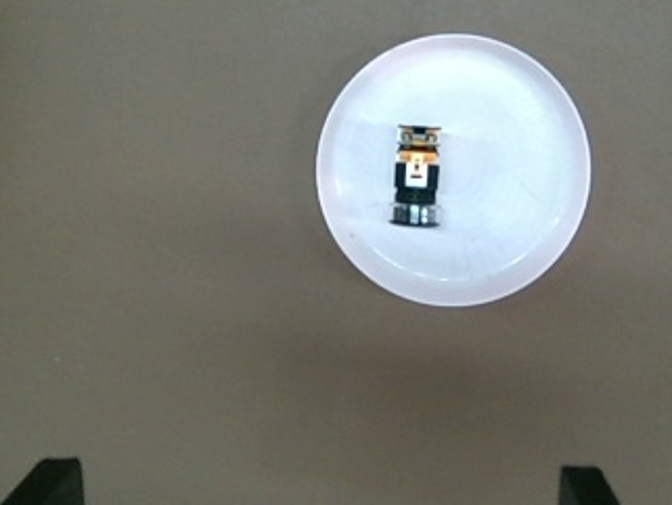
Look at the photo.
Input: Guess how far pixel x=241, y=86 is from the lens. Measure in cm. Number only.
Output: 56.5
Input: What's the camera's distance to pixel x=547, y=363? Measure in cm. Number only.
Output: 57.7
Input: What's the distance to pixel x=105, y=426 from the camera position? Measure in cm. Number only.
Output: 63.2
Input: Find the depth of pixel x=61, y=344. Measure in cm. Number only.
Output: 62.3
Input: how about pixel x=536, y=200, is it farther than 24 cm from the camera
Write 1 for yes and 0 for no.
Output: 1
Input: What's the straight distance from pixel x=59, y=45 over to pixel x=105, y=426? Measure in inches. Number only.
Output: 11.2
